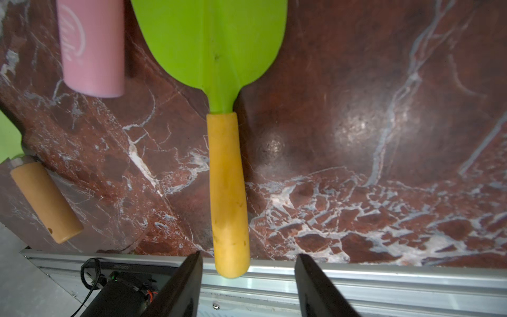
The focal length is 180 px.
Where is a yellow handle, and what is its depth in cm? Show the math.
Location: (228, 196)
Endpoints: (221, 114), (234, 277)
Apparent size = √((234 − 221)² + (277 − 114)²) = 164 px
Real size ≈ 9.9 cm
Distance from the camera = focal length × real size / apparent size = 180 × 9.9 / 164 = 10.9 cm
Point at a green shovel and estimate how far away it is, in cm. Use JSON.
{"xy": [214, 42], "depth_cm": 8.8}
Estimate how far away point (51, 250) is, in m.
0.315
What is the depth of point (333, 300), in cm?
6.2
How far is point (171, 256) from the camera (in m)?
0.211
